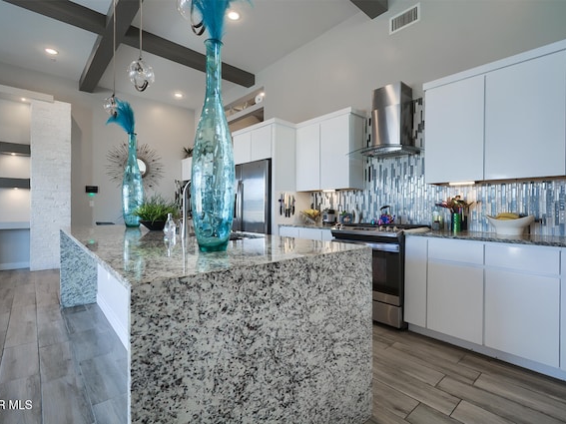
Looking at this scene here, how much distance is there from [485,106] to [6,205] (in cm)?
675

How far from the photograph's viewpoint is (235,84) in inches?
218

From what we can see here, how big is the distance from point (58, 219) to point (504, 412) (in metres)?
6.02

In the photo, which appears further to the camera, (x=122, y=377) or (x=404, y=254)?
(x=404, y=254)

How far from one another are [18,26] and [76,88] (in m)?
1.60

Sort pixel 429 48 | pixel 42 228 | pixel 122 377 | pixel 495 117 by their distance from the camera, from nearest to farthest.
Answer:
pixel 122 377
pixel 495 117
pixel 429 48
pixel 42 228

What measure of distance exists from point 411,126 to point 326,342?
8.77 feet

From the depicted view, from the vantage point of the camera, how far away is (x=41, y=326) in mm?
2464

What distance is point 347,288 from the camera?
1.24 m

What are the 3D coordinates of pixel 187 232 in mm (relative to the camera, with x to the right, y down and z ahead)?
(-603, 132, 1809)

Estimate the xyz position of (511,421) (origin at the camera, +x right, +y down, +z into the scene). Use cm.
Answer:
(115, 105, 144)

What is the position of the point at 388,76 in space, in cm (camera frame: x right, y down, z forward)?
(122, -156, 331)

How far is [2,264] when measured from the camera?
4715 millimetres

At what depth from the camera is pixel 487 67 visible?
7.54 feet

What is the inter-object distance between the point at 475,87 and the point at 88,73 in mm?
5471

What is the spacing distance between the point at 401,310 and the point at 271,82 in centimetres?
409

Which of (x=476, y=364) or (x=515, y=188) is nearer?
(x=476, y=364)

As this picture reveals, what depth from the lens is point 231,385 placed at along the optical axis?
862 millimetres

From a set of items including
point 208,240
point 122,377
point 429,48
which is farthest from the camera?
point 429,48

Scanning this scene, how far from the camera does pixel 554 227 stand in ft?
7.30

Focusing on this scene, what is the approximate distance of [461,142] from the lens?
96.9 inches

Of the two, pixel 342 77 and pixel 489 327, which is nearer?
pixel 489 327

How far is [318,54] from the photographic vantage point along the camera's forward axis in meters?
4.08
